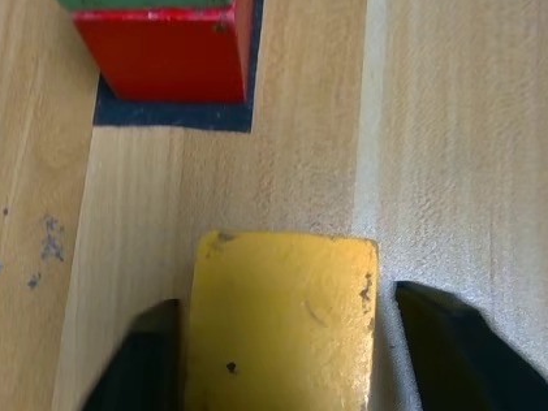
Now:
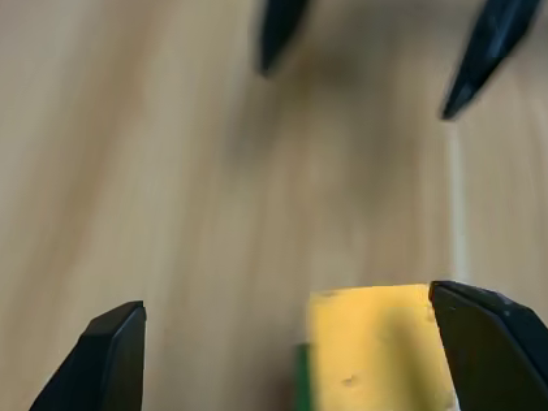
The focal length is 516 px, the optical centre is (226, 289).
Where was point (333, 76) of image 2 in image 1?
out of view
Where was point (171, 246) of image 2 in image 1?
out of view
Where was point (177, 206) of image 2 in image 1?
out of view
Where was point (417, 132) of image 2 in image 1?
out of view
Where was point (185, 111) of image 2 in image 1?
out of view
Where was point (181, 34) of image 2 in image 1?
out of view
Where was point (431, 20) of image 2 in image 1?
out of view
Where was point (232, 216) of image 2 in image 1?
out of view
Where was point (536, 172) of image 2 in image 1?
out of view
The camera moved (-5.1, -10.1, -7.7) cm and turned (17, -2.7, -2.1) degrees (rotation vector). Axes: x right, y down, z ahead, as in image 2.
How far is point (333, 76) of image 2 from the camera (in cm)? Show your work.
Match in image 1: out of view, so can't triangulate
Depth by eye ≈ 35.1 cm
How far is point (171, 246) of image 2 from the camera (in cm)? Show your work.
Match in image 1: out of view, so can't triangulate
Depth by eye ≈ 31.1 cm
